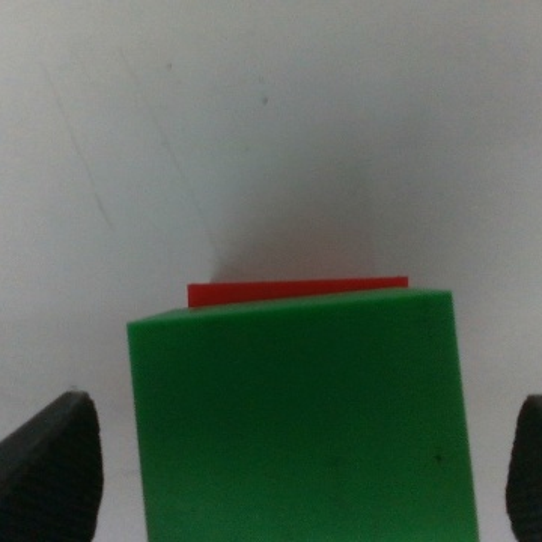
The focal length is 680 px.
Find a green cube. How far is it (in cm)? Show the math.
Position in the image: (301, 414)
Edges: (136, 419), (464, 408)
Span in the image = √((464 - 136)² + (419 - 408)²) = 328 px
Actual span ≈ 5.4 cm
Distance from the camera = focal length × actual span / span in the image = 680 × 5.4 / 328 = 11.2 cm
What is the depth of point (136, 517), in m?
0.20
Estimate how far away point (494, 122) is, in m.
0.20
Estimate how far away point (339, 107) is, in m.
0.20
